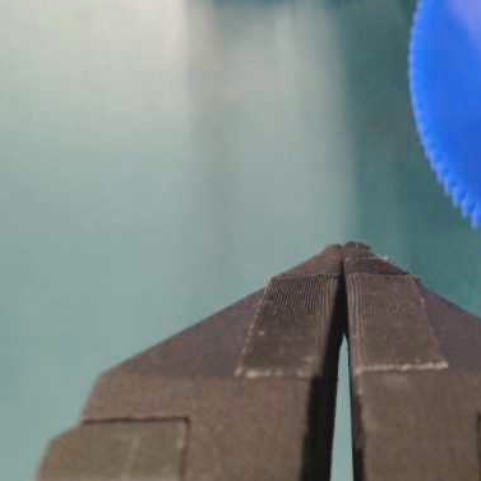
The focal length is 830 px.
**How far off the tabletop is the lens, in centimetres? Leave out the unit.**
29.2

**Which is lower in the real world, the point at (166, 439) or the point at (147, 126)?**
point at (147, 126)

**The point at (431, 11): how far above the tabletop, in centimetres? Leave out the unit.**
5.0

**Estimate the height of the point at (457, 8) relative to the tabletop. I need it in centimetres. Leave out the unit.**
5.1

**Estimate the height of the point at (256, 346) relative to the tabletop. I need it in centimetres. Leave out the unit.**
20.7

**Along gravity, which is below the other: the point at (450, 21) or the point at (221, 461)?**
point at (450, 21)

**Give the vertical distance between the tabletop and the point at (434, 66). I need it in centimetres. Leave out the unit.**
5.0

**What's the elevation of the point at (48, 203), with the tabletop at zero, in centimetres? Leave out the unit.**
0.0

